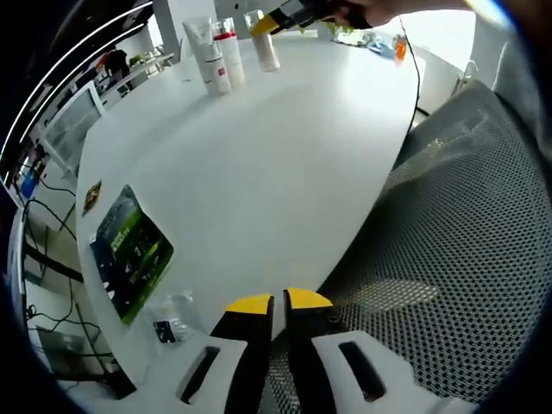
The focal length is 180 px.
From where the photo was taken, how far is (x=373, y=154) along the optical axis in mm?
199

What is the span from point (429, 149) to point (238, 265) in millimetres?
286

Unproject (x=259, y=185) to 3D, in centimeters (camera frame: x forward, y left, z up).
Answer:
(18.4, 2.1, 2.1)

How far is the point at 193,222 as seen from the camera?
167mm

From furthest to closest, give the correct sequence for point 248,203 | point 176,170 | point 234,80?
point 234,80 > point 176,170 > point 248,203

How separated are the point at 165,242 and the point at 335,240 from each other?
16.1cm

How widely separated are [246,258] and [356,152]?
17.2 cm

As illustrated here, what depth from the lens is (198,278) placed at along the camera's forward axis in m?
0.140

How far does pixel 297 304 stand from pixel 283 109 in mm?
262

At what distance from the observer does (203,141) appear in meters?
0.231

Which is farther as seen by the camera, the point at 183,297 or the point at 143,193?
the point at 143,193

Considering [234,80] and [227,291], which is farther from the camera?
[234,80]

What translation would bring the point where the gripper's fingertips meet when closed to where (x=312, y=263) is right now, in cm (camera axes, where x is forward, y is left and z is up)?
(1.8, -2.9, 0.4)

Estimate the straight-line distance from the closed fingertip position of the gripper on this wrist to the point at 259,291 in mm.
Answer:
24

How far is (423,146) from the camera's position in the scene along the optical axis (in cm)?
20.1

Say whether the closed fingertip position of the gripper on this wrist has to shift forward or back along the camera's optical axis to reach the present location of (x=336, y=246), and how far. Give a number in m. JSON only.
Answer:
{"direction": "forward", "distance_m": 0.024}

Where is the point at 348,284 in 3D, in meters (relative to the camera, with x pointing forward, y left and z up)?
(0.134, -0.057, -0.064)

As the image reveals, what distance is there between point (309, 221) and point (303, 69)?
0.413 metres

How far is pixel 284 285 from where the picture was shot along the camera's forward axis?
13.5cm

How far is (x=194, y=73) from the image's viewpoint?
1.479ft

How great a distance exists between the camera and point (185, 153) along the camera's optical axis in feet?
0.728

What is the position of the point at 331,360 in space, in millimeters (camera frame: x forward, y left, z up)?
(45, -18, -53)

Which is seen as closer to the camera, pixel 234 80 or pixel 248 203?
pixel 248 203

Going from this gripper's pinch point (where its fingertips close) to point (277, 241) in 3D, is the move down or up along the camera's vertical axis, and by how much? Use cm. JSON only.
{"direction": "up", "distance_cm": 2.1}

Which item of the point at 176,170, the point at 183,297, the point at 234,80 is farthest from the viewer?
the point at 234,80

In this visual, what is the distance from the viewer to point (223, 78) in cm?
27.7

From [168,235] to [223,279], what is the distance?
0.078m
